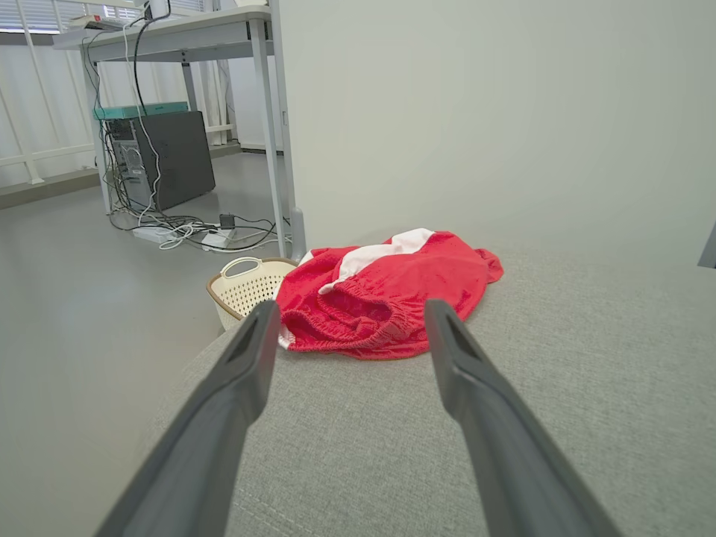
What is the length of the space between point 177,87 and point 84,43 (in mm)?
1271

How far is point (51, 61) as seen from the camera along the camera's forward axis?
84.94 inches

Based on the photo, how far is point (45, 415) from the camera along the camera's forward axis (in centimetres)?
74.7

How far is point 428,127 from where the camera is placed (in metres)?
0.83

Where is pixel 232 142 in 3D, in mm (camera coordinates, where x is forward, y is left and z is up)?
(3544, 1205, 1212)

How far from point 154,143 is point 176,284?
3.061 feet

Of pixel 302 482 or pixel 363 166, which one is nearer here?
pixel 302 482

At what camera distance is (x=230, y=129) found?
3484mm

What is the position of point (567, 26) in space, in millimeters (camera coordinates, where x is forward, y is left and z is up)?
(648, -374, 433)

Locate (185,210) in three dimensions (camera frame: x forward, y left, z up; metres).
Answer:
(1.946, 0.916, 0.307)

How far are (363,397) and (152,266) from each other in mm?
1331

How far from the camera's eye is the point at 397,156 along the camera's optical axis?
888mm

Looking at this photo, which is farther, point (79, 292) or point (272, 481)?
point (79, 292)

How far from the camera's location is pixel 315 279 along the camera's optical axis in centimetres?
35.5

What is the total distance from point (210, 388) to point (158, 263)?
1477 millimetres

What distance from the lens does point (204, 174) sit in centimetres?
217.7

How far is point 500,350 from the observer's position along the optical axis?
28.7 cm

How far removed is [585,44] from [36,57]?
282.1cm

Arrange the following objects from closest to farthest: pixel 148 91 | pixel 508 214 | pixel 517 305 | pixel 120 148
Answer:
pixel 517 305 < pixel 508 214 < pixel 120 148 < pixel 148 91

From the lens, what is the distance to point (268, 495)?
0.20 m

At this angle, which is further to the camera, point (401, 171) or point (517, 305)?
point (401, 171)

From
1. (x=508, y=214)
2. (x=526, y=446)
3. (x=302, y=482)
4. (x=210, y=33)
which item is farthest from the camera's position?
(x=210, y=33)

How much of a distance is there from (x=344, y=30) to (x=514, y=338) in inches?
31.83
